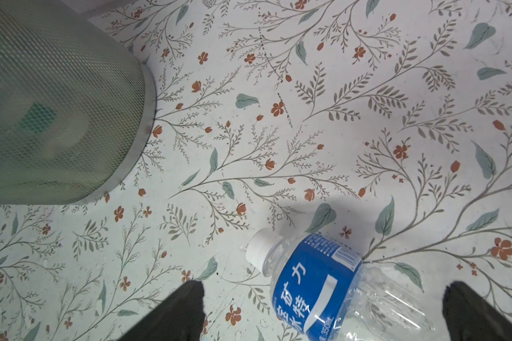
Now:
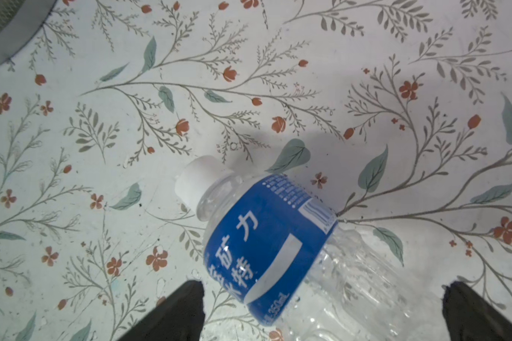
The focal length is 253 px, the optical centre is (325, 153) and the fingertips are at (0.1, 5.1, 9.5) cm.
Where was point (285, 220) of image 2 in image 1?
[323, 265]
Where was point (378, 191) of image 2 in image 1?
[392, 234]
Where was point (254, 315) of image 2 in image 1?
[312, 340]
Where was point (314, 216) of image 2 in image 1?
[343, 260]
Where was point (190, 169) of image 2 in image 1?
[255, 240]
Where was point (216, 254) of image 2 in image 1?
[281, 296]
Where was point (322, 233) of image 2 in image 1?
[350, 271]
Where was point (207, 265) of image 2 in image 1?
[276, 306]
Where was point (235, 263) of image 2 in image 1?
[294, 300]
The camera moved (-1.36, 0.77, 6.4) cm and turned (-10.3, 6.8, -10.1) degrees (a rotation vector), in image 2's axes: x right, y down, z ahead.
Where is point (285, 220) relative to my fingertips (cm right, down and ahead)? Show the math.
Match in image 1: (323, 265)
Lens distortion: small
Corrected for the turn = (323, 265) rotated by (10.3, -6.8, 10.1) degrees = (279, 211)
Disparity in y = 211 - 220 = -9 px, too small to triangulate
Depth ≈ 12.4 cm
Right of the camera ≈ -1.9 cm
Down from the camera ≈ 3.1 cm
From the fingertips = (right, down, depth) - fingertips = (-1.9, 3.1, 12.4) - (0.1, 5.1, 9.5) = (-2.0, -2.0, 2.9) cm
Between the fingers? no
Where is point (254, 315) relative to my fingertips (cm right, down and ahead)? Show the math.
Match in image 1: (312, 340)
Lens distortion: small, but non-square pixels can throw off triangulation
Depth ≈ 12.5 cm
Right of the camera ≈ -3.5 cm
Down from the camera ≈ 7.5 cm
From the fingertips = (right, down, depth) - fingertips = (-3.5, 7.5, 12.5) - (0.1, 5.1, 9.5) = (-3.6, 2.4, 3.0) cm
Between the fingers? no
